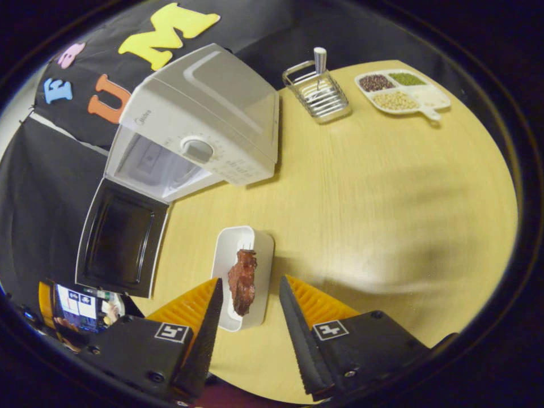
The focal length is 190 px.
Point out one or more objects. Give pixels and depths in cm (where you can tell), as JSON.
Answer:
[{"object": "white tray", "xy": [227, 260], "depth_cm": 24.2}, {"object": "counter", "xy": [377, 215], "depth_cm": 18.0}, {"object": "food", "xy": [242, 280]}, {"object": "microwave oven", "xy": [195, 130], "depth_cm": 18.0}]

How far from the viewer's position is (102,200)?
0.34m

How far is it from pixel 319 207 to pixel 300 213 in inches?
1.13

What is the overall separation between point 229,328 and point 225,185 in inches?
12.18

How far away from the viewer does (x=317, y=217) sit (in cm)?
22.6

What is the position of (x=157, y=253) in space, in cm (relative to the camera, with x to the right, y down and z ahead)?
(-34.3, 17.2, 45.6)

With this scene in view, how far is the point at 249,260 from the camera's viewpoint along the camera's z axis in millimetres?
148

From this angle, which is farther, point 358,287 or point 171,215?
point 171,215

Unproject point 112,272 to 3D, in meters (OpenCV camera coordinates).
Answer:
(-0.440, 0.225, 0.329)

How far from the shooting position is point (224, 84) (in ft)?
0.70

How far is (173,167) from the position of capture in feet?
1.66

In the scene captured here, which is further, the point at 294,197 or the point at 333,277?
the point at 294,197

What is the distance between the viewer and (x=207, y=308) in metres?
0.09

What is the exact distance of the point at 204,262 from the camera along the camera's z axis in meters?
0.32

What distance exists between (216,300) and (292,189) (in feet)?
0.66

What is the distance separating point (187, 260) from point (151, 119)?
1.098ft

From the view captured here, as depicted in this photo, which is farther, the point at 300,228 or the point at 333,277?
the point at 300,228

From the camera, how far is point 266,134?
27.3 centimetres
